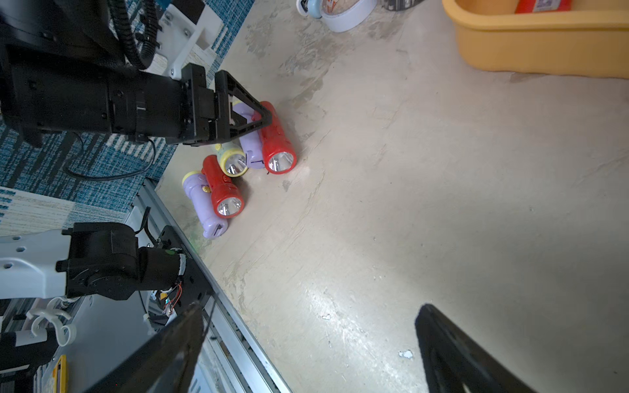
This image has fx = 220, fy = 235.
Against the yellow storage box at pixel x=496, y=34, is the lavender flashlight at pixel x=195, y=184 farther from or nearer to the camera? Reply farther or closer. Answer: farther
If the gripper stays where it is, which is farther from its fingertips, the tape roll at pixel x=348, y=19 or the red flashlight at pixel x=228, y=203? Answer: the tape roll
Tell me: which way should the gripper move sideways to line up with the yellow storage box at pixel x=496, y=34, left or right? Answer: right
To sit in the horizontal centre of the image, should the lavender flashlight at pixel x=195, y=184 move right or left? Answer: right
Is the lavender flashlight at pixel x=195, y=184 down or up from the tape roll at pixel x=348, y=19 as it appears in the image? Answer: down
